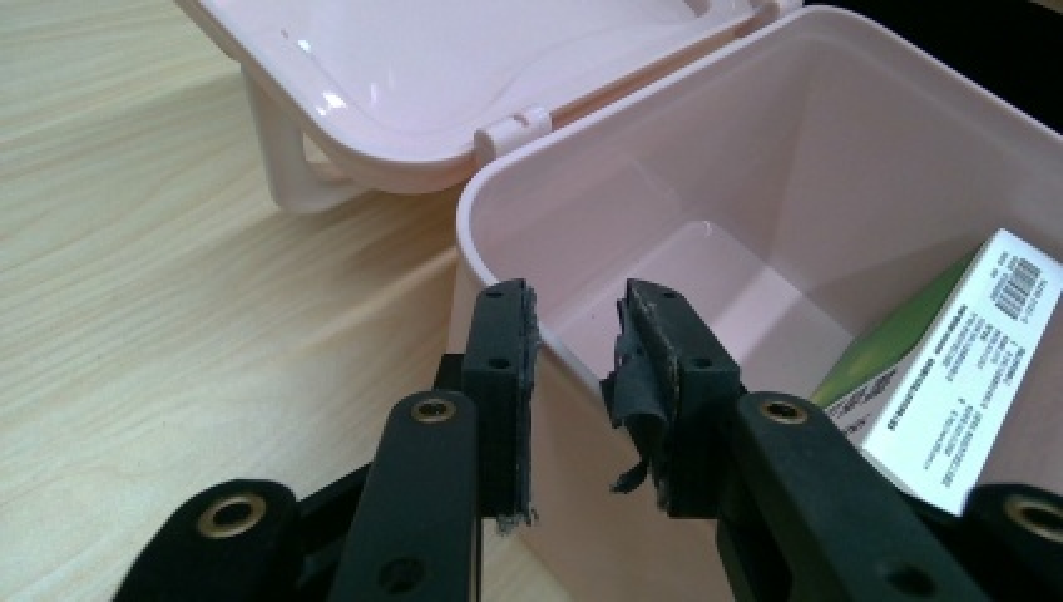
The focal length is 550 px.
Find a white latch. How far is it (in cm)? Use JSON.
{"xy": [522, 129], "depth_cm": 12.7}
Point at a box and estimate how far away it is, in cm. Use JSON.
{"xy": [916, 392], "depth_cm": 16.0}
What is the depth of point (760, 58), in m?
0.210
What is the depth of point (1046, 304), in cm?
19.3
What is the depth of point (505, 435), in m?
0.075
